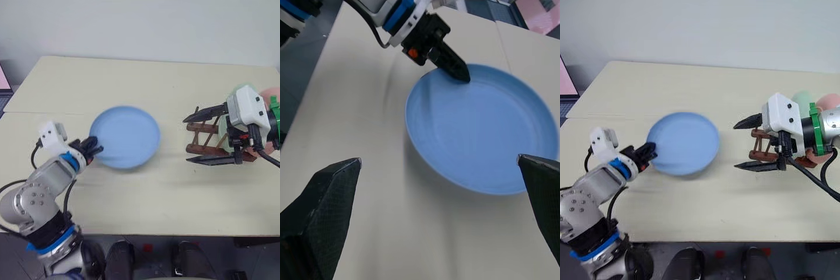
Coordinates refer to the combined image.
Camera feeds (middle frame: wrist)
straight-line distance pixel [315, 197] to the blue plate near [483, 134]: 27.3 cm
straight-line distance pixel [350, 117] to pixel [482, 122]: 18.2 cm
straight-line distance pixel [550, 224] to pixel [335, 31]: 43.4 cm
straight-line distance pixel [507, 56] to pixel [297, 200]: 55.7 cm
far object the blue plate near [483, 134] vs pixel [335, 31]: pixel [335, 31]
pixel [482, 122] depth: 32.0 cm
